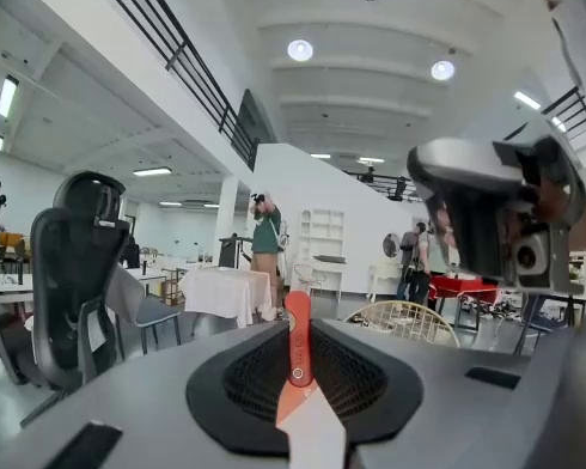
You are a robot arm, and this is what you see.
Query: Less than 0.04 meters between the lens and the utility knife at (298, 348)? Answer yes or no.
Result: No.
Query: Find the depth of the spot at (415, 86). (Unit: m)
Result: 3.66 meters.
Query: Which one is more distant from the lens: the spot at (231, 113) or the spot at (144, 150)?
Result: The spot at (231, 113).
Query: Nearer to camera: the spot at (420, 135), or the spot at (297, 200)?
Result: The spot at (297, 200).
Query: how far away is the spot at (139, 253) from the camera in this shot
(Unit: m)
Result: 2.83 meters.
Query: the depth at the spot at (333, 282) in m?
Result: 3.63 meters.
